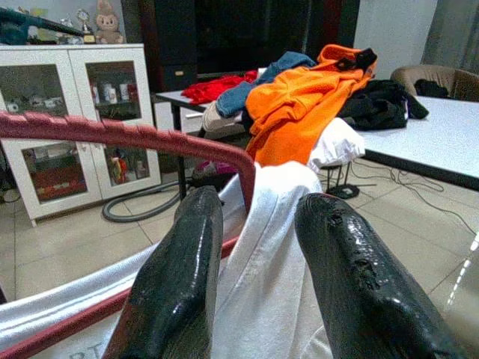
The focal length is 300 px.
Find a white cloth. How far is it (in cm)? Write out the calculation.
Position in the image: (340, 143)
Edge pixels: (320, 138), (347, 162)
Apparent span = √((347 − 320)² + (162 − 138)²) = 36 px
Actual span ≈ 7.3 cm
Depth = focal length × actual span / apparent span = 300 × 7.3 / 36 = 60.8 cm
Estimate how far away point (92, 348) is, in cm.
16.9
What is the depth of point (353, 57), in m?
0.72
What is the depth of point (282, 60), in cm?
85.7
